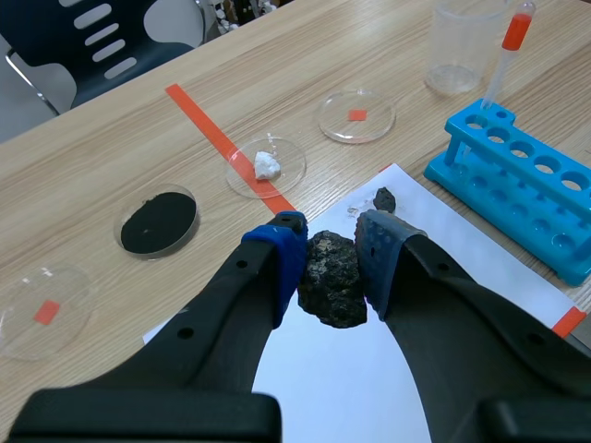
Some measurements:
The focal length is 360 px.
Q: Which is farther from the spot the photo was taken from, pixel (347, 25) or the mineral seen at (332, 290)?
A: pixel (347, 25)
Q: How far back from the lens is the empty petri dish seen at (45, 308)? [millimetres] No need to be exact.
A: 343mm
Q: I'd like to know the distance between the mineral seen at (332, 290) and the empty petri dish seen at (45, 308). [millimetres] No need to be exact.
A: 333mm
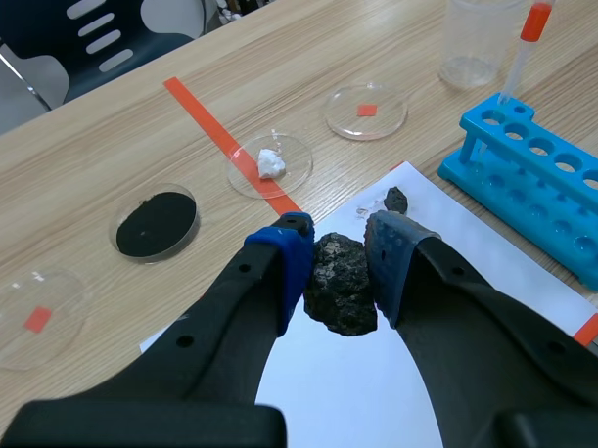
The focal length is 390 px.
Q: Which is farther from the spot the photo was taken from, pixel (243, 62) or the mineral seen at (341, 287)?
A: pixel (243, 62)
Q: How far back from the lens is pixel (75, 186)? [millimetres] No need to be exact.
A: 433mm
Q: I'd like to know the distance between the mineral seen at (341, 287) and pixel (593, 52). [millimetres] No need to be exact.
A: 503mm
